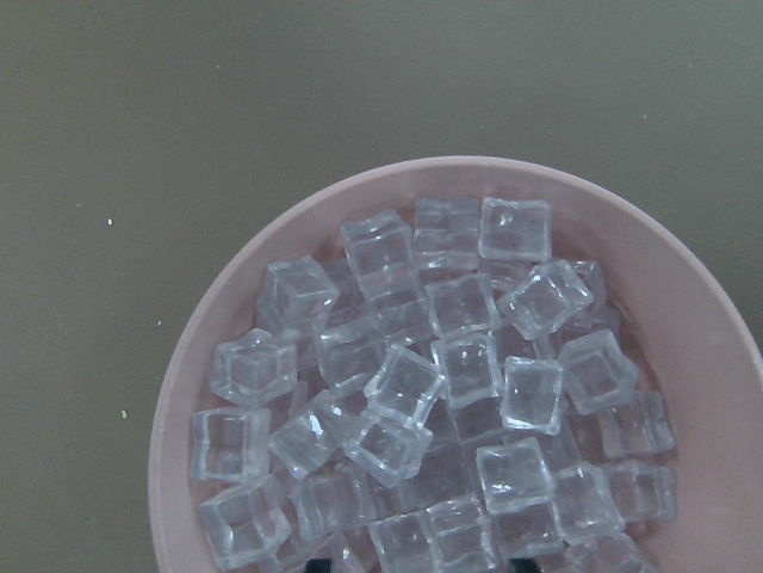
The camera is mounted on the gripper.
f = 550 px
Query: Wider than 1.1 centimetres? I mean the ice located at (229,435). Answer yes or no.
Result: Yes.
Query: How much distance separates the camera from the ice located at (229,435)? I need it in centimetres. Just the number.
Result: 19.3
